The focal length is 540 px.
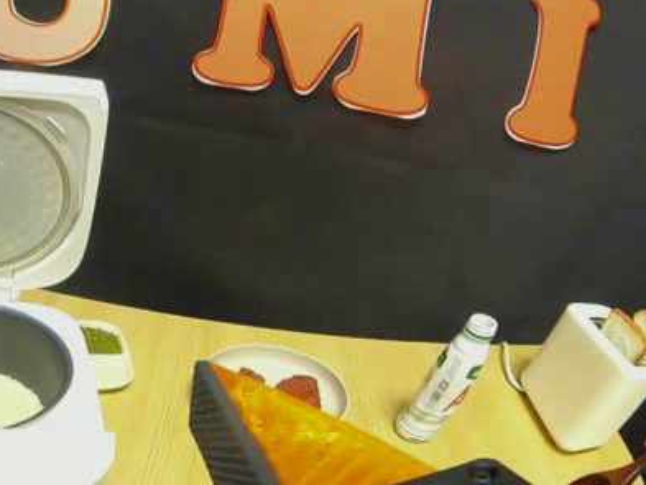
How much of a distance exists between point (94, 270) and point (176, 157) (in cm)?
27.5

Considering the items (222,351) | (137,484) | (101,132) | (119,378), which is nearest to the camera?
(101,132)

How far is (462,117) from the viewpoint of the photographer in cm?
75.0

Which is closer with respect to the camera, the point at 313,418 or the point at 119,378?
the point at 313,418

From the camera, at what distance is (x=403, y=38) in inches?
27.47

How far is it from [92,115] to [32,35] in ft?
1.415

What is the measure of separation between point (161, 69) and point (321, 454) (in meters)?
0.706

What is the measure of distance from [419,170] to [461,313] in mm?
290

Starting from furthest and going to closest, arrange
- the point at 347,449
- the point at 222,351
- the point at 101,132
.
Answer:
the point at 222,351, the point at 101,132, the point at 347,449

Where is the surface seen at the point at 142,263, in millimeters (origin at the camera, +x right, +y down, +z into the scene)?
(-294, 42, 827)

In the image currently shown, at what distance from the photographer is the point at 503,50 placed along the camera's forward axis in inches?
28.11

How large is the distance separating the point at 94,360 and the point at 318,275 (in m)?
0.377

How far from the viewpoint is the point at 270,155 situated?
0.760 metres

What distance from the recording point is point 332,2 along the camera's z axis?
668mm

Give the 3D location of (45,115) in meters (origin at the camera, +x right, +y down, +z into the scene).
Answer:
(-0.219, -0.115, 0.364)

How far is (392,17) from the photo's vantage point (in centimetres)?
68.3

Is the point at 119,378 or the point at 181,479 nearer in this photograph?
the point at 181,479

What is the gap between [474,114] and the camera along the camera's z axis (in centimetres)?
75.0

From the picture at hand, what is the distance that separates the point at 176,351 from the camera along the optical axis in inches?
28.09

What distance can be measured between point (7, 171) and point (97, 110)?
105mm

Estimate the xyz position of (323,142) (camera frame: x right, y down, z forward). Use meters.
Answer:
(0.003, -0.160, 0.756)

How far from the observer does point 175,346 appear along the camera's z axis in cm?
72.4

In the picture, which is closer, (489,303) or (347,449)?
(347,449)
